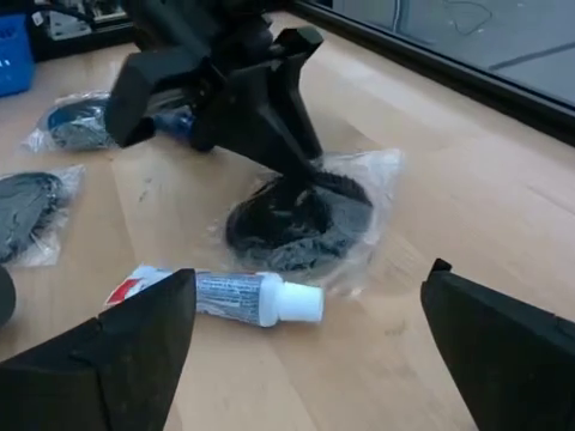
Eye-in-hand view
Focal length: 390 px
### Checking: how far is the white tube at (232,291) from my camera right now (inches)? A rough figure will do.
7 inches

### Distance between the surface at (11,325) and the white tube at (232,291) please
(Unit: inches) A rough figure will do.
5 inches

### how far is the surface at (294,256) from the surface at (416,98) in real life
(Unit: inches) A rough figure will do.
9 inches

